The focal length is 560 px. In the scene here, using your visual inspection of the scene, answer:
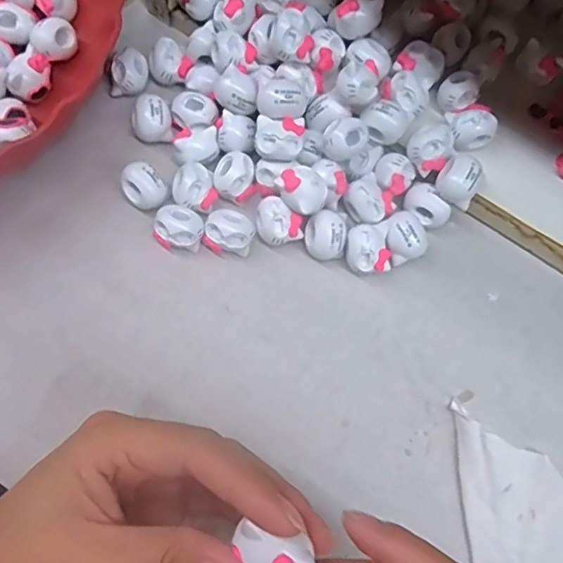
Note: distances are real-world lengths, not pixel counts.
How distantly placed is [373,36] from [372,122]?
0.05 metres

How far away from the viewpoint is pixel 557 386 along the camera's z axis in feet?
0.96

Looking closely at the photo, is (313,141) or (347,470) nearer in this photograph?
(347,470)

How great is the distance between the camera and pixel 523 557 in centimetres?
26.1

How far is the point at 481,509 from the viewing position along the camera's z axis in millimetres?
264

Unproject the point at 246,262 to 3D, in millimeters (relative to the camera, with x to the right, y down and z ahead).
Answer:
(-19, -10, 300)

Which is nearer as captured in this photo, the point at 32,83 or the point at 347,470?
the point at 347,470

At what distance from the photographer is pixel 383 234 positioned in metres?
0.29

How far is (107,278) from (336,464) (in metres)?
0.15

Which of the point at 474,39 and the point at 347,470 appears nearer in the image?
the point at 347,470

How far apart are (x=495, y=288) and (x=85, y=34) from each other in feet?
0.91

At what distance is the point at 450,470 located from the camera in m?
0.27

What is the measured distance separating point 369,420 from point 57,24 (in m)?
0.27

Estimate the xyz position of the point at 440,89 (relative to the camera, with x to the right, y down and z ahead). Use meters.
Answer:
(0.088, -0.106, 0.310)

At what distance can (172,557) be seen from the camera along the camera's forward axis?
0.17 m

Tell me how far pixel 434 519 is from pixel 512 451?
5.1 cm

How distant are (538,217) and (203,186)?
0.602 feet

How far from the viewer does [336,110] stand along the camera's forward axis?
0.30 m

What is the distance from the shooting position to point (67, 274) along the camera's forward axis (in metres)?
0.29

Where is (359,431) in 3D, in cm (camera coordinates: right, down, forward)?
(3.8, 7.4, 27.8)

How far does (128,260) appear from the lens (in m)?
0.30
